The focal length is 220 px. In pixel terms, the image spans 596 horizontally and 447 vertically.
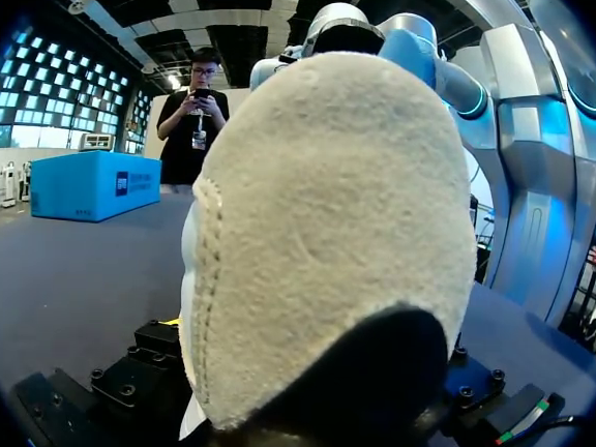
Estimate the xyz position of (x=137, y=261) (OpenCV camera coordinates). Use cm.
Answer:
(-18.1, 4.1, 19.5)

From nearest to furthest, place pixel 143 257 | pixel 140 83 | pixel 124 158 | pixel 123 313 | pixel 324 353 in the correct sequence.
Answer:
pixel 324 353 → pixel 123 313 → pixel 143 257 → pixel 124 158 → pixel 140 83

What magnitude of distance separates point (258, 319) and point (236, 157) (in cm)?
3.5

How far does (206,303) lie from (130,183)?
22.09 inches

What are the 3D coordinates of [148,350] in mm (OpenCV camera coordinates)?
(-51, 42, 52)

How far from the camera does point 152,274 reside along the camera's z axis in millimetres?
177

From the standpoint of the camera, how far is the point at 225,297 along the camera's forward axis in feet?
0.14

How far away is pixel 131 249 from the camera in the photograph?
221 millimetres

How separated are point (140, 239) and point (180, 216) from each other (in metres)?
0.19

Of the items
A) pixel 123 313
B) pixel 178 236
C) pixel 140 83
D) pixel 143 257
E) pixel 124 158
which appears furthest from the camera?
pixel 140 83

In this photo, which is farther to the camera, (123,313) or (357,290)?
(123,313)

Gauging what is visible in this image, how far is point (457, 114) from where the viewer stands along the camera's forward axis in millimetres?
454

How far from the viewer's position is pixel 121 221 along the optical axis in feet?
1.07

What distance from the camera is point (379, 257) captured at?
4.0cm

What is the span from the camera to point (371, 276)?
39mm

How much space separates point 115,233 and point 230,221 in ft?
1.17

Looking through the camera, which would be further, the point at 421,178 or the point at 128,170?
the point at 128,170

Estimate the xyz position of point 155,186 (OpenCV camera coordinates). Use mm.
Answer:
(-454, -120, 587)

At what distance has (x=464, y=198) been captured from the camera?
0.05 m

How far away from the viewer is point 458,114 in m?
0.45
